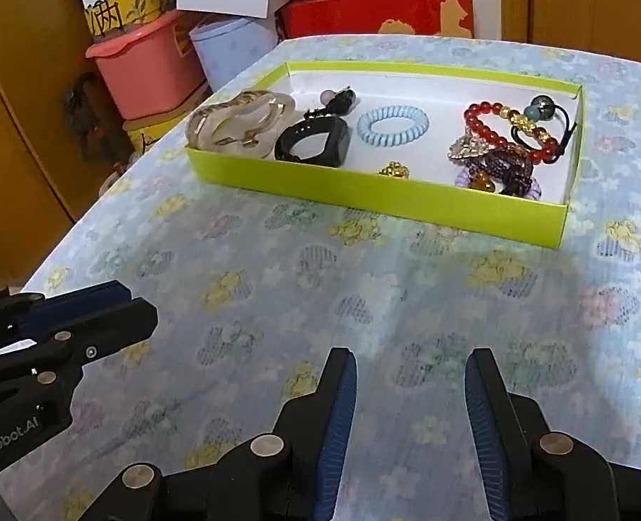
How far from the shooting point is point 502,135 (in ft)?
0.96

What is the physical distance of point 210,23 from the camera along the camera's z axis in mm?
798

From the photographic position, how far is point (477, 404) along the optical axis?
99 mm

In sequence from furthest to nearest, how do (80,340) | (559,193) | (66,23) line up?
(66,23), (559,193), (80,340)

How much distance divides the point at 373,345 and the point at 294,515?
0.14m

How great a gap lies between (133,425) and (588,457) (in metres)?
0.22

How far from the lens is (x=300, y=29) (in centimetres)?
83.0

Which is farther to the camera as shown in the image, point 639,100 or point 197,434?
point 639,100

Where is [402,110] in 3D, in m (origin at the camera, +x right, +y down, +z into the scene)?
(0.063, -0.121, 0.331)

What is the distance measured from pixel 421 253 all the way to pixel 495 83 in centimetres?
17.4

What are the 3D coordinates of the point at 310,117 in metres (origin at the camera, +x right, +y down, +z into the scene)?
(-0.011, -0.118, 0.350)

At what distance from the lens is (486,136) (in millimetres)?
287

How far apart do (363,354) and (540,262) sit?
0.353 feet

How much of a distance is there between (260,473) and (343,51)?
0.49 m

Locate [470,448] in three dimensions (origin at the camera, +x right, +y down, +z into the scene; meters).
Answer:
(0.059, 0.079, 0.162)

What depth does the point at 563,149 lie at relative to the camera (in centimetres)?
26.2

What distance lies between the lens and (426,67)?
0.33 m

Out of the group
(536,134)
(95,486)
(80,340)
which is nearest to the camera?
(80,340)

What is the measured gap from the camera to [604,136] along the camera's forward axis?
0.886 ft

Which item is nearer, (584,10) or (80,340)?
(80,340)

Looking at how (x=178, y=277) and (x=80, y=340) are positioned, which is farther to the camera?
(x=178, y=277)

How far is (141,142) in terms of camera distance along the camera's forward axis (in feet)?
3.09

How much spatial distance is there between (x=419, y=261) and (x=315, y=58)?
34.5cm
